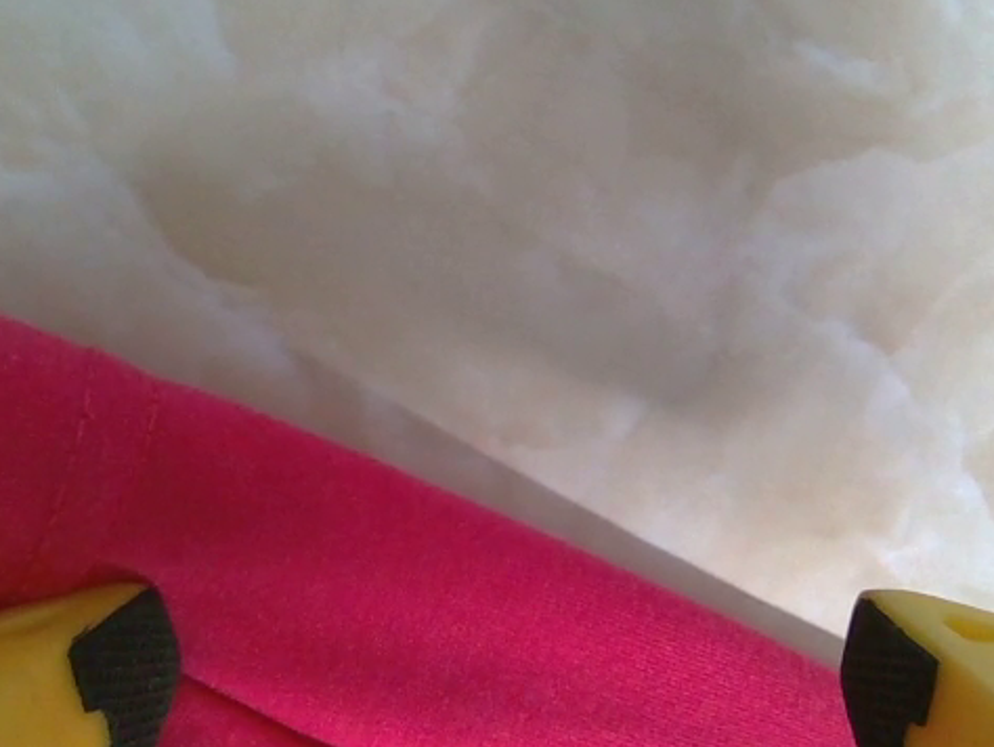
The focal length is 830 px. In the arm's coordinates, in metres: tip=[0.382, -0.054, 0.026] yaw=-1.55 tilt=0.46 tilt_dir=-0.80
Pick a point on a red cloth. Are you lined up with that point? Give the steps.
Red cloth: at (403, 655)
Going straight down, the gripper lands at: (469, 585)
Gap right in the image ≈ -0.009 m
Gap up in the image ≈ -0.008 m
Image right, in the arm's axes = (cos(yaw), sin(yaw)) = (cos(-1.55), sin(-1.55)) = (0.021, -1.000)
Image up, in the arm's axes = (-sin(yaw), cos(yaw)) = (1.000, 0.021)
Move = gap right · image right + gap up · image up = -0.009 · (0.021, -1.000) + (-0.008) · (1.000, 0.021) = (-0.008, 0.009) m
Target = tip + move = (0.382, -0.054) + (-0.008, 0.009) = (0.374, -0.045) m
Length of the move = √((-0.008)² + 0.009²) = 0.012 m
Lined up (within 0.02 m)? 0.012 < 0.02, so yes
